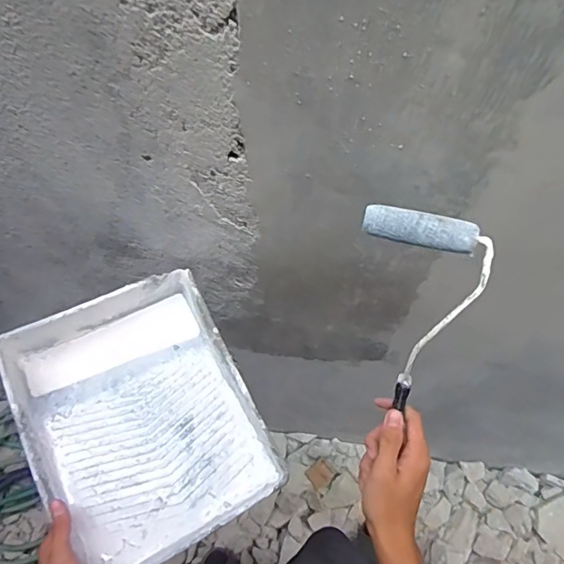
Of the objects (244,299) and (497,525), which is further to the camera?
(497,525)

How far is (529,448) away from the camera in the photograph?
139.7 cm

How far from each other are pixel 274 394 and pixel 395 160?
83.6cm

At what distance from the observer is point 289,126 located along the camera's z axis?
0.497 meters

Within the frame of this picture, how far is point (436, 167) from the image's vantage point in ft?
1.696

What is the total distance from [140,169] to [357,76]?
286mm

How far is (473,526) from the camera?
1.524 metres

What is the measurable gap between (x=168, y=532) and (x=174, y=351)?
0.249 metres

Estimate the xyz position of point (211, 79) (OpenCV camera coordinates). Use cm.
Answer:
(-6.6, -18.7, 47.0)

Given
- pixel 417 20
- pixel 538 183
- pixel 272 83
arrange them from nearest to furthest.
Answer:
pixel 417 20 < pixel 272 83 < pixel 538 183

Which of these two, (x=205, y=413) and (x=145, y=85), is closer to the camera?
(x=145, y=85)

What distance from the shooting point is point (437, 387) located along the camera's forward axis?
1055 mm

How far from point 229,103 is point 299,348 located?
60.9 cm

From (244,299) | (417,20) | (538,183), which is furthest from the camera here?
(244,299)

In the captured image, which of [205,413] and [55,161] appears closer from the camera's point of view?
[55,161]

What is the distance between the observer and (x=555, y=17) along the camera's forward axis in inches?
14.82

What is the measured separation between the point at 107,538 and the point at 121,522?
0.024m

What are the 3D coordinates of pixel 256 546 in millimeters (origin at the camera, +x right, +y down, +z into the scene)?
(-77, 807, 1483)

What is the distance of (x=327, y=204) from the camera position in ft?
1.971

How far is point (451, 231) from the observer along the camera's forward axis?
0.501m

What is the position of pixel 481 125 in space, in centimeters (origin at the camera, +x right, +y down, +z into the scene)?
(18.4, -14.3, 46.5)

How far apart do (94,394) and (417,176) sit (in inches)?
20.35

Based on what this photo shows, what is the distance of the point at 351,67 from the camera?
433 millimetres
